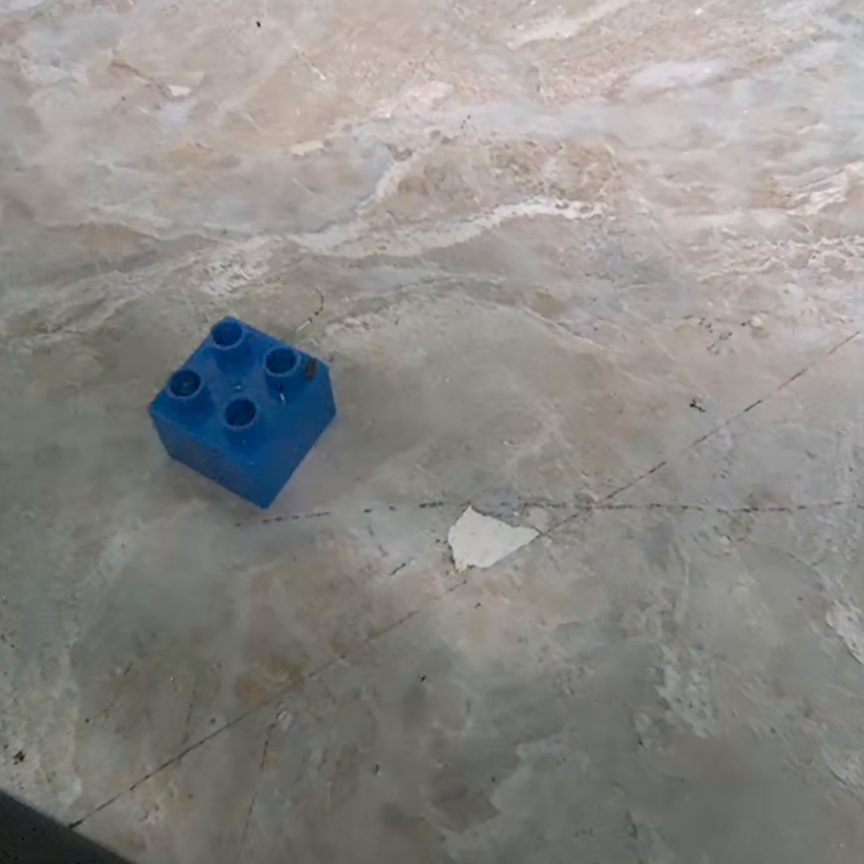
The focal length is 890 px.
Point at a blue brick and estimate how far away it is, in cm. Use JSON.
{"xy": [243, 409], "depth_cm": 21.3}
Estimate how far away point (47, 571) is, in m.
0.211
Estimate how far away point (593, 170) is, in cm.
29.1
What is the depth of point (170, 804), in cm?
18.3
